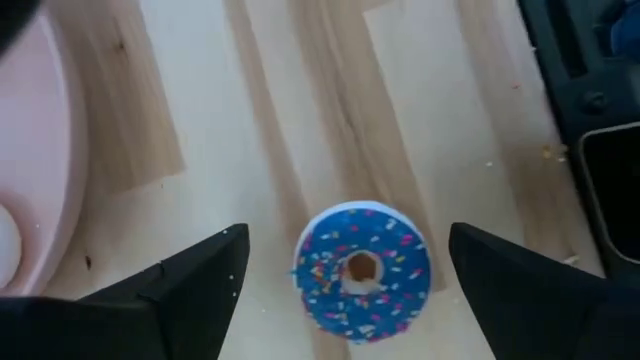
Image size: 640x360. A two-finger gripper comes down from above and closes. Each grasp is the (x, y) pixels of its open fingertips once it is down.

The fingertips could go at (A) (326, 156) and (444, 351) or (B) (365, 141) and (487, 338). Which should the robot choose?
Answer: A

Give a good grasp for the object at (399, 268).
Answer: [[272, 261], [456, 267]]

